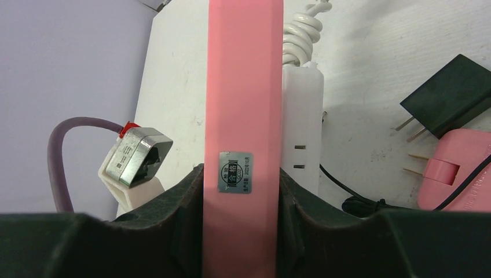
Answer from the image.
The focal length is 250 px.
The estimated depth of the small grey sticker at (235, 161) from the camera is 9.8 cm.
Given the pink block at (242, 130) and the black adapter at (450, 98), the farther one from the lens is the black adapter.
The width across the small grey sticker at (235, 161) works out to 1.3 cm.
